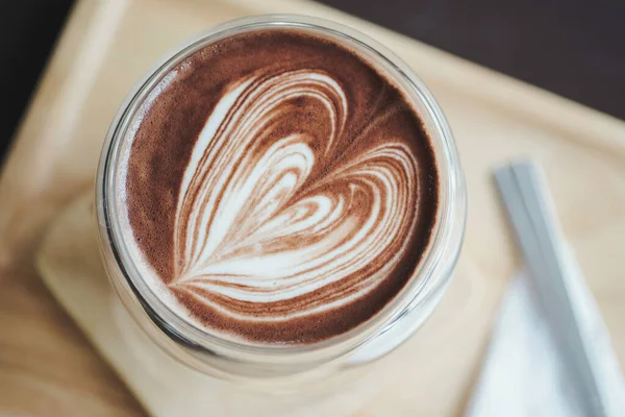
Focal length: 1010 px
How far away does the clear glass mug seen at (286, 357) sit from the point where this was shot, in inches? about 8.8 inches
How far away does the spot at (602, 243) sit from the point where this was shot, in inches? about 10.5 inches
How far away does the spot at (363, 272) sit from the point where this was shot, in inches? about 9.0 inches
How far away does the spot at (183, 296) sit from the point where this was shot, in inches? about 9.0 inches
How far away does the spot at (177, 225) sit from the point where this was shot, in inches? about 9.1 inches
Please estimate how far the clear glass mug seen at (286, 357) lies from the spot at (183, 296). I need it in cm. about 2.7 centimeters
